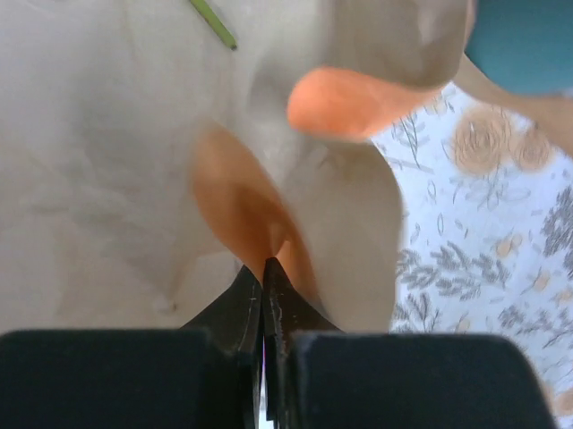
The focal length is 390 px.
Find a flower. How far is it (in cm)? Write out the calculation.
Position in the image: (484, 125)
Edge pixels: (471, 173), (490, 107)
Size in pixels = sqrt((490 - 471)^2 + (173 - 107)^2) = 69 px
Real size: about 4.1 cm
Distance = focal length * real size / size in pixels = 390 * 4.1 / 69 = 23.2 cm
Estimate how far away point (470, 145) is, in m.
0.236
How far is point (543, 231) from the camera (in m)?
0.265
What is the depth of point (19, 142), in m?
0.179
